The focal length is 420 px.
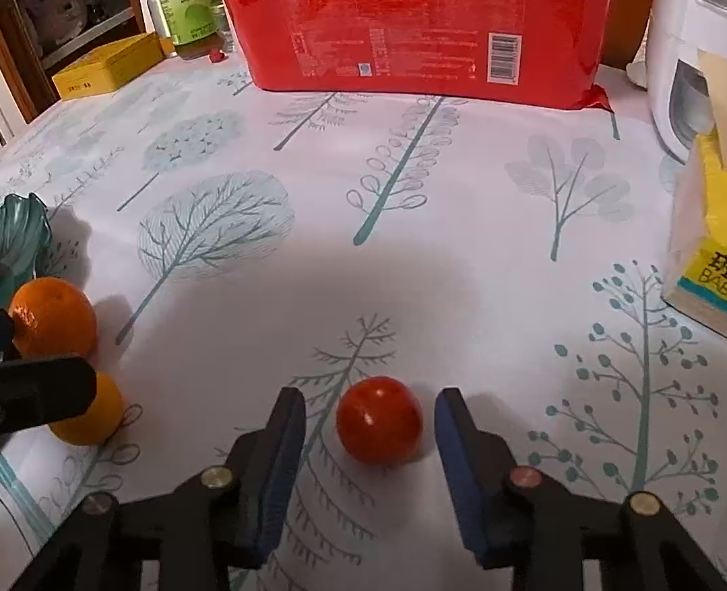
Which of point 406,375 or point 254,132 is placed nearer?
point 406,375

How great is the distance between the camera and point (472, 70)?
0.249 m

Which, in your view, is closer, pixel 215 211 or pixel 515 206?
pixel 515 206

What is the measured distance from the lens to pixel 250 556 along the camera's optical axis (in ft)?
0.203

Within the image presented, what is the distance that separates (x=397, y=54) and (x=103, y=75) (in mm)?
408

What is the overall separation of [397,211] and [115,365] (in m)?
0.155

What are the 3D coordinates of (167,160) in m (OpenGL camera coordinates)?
(-0.144, 0.098, -0.266)

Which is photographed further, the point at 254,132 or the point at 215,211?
the point at 254,132

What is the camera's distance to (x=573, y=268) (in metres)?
0.168

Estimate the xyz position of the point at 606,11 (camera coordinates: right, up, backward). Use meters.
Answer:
(0.161, 0.189, -0.190)

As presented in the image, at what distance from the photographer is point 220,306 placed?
0.177 m

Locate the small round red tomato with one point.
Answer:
(378, 419)

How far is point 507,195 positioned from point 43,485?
0.267 m

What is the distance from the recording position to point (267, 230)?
204mm

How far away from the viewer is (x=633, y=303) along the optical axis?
0.152 meters

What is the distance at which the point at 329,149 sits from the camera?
244mm

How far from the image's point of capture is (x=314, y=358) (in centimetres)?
15.6

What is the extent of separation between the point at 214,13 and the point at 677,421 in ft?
1.827
